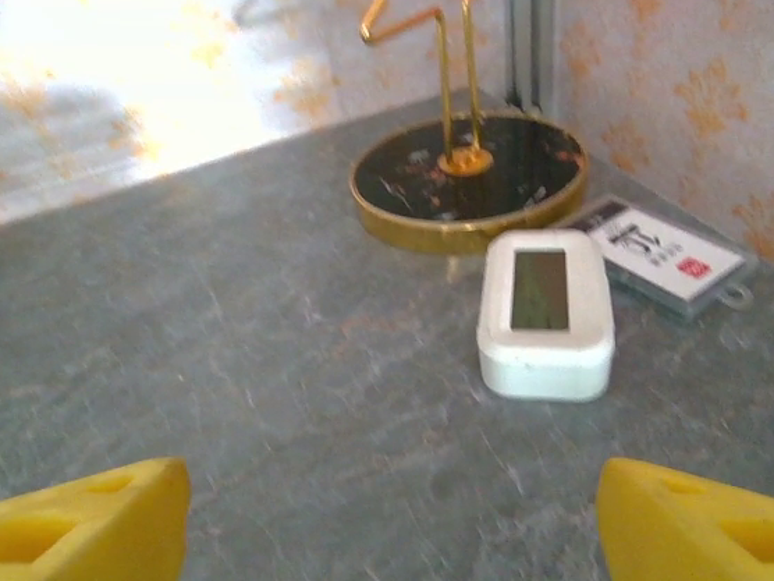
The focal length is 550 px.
Find the card and give the pixel. If it isn't there, say "N/A".
(x=670, y=255)
